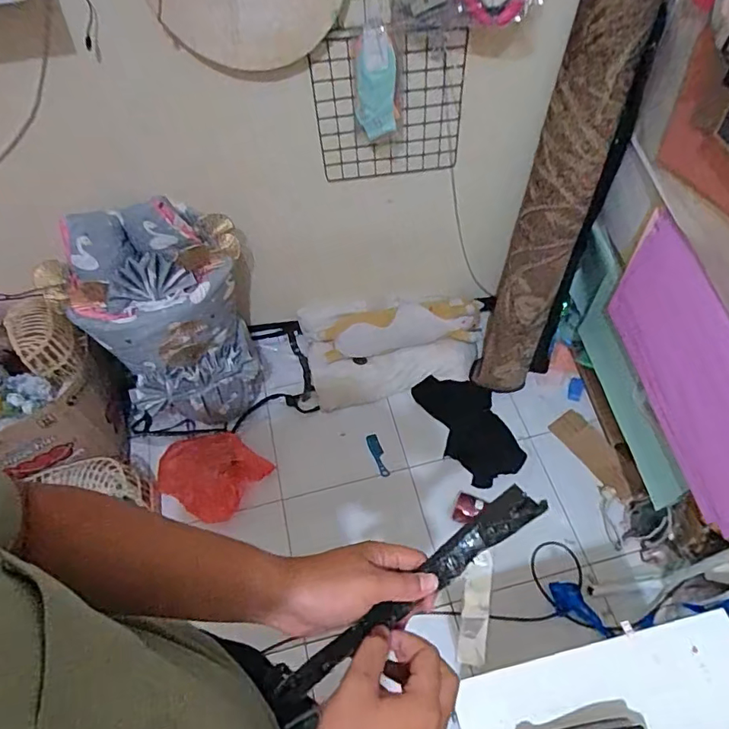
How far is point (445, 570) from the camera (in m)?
0.44
